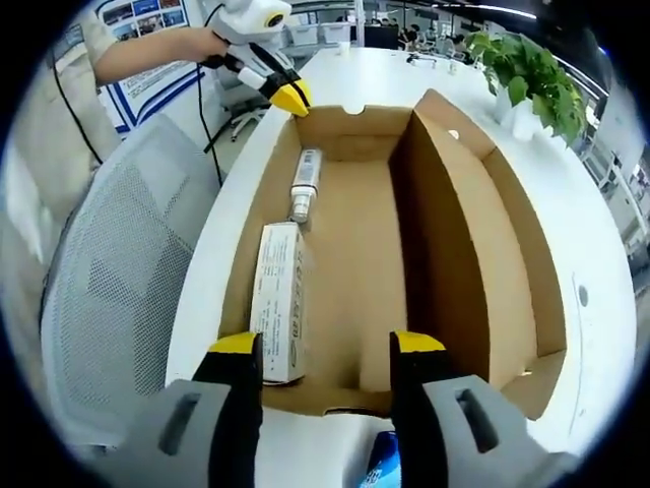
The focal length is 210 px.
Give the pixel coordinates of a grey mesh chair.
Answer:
[112,305]

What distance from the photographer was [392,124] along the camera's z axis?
233 millimetres

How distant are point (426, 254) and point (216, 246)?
0.769ft

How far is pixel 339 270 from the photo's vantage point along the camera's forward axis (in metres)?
0.208

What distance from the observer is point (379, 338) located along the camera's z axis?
6.72 inches

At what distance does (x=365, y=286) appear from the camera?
19.7 cm

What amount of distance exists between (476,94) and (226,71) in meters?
2.040

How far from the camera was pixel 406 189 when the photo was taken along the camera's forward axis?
246 millimetres

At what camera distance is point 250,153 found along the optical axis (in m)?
0.335

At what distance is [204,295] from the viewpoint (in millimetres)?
206

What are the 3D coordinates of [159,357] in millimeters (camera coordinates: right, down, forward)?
(-219, 155, 186)

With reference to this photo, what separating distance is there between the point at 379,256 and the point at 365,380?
121 mm

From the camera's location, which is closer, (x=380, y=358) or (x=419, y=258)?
(x=380, y=358)

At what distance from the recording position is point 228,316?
11.7 cm

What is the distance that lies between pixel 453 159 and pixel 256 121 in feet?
7.455

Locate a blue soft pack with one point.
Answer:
(381, 470)

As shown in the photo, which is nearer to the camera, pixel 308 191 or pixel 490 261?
pixel 490 261

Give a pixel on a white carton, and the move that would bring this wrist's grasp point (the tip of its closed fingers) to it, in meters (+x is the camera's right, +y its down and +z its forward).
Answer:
(280, 315), offset (-0.040, -0.007, 0.002)

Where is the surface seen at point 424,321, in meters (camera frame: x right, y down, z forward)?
(0.089, 0.074, 0.169)

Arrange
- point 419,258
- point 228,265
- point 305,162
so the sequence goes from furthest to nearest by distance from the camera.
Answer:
point 305,162, point 228,265, point 419,258

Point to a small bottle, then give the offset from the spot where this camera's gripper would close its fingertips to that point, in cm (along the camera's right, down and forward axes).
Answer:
[303, 183], offset (-3.7, -12.0, 10.9)
